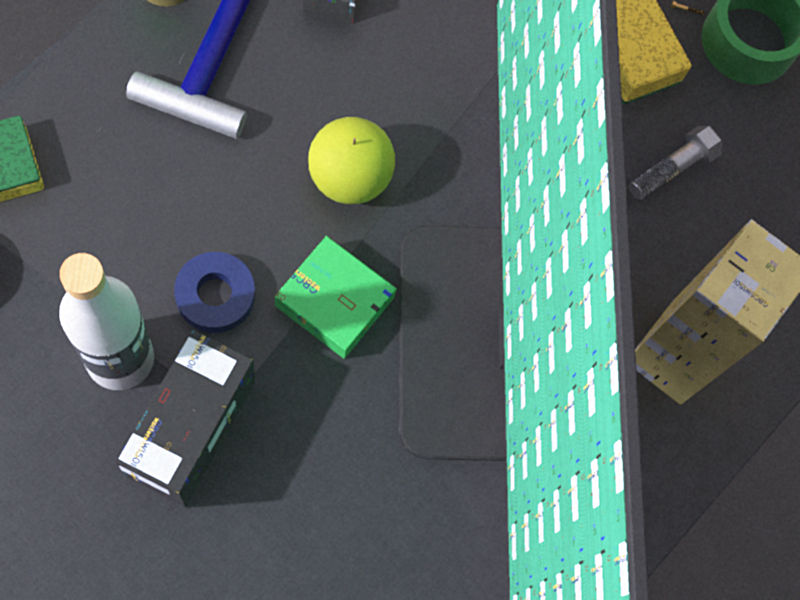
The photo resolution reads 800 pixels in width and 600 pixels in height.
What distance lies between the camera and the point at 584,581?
0.756 m

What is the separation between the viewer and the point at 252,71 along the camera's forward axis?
122.9cm

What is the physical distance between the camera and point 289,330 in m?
1.153

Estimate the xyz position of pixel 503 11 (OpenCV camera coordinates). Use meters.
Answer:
(0.092, -0.256, 1.130)

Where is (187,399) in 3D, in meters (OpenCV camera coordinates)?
(-0.175, 0.082, 1.048)

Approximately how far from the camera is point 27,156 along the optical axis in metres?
1.153

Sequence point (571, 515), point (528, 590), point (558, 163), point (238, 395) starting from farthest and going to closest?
point (238, 395) → point (528, 590) → point (558, 163) → point (571, 515)

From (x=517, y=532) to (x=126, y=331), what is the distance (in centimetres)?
34.2

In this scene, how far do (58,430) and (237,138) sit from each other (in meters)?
0.319

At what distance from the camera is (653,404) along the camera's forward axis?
1.163 meters

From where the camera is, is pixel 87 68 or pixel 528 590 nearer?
pixel 528 590

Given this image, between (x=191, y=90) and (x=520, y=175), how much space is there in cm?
35.2

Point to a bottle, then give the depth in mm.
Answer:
[104,324], 971 mm

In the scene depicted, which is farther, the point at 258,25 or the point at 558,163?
the point at 258,25

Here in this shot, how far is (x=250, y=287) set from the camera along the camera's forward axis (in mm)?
1142

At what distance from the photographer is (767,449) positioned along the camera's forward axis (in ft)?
6.122

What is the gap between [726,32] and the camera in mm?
1234

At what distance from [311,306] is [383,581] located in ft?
0.813
